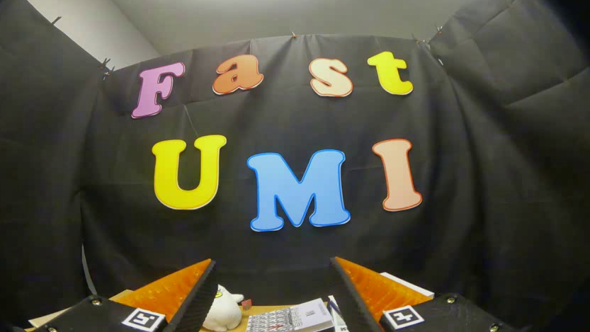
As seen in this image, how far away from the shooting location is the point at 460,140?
2.499 ft

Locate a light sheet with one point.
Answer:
(51, 316)

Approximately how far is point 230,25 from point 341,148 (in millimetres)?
1993

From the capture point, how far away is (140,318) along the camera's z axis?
0.182 feet

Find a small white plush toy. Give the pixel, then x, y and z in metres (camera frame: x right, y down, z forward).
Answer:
[224,311], at (-0.188, 0.472, 0.509)

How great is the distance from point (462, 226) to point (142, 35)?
3.037m

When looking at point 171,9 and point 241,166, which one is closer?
point 241,166

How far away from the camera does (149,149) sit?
843mm

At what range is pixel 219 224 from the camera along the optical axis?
76.9 cm

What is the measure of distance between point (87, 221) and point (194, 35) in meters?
2.206

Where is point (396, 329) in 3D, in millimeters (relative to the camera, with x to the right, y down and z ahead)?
(40, 69, 59)

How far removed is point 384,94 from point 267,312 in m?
1.022

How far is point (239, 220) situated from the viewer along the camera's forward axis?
773mm

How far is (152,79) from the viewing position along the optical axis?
3.113 feet

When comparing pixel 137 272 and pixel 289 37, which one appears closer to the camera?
pixel 137 272

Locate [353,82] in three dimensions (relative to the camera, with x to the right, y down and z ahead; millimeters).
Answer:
(254, -402, 903)

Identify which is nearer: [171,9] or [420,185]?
[420,185]

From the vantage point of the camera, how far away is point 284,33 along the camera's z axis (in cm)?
200.9

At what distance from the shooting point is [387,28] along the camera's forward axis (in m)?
1.851
